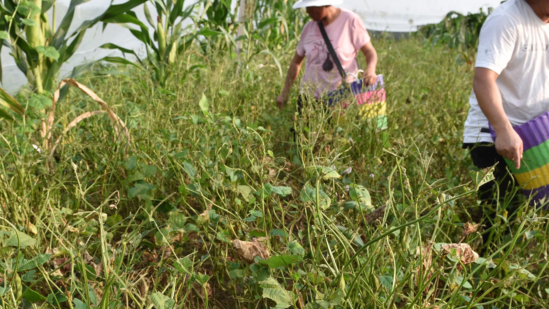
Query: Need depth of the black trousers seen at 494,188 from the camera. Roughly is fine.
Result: roughly 2.3 metres
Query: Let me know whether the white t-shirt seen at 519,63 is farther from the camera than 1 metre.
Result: yes
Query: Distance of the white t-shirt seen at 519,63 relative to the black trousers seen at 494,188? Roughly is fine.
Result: roughly 0.5 metres
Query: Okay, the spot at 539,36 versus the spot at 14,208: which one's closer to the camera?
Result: the spot at 14,208
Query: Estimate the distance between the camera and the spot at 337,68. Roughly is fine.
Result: roughly 3.4 metres
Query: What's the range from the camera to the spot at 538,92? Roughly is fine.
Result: roughly 2.4 metres
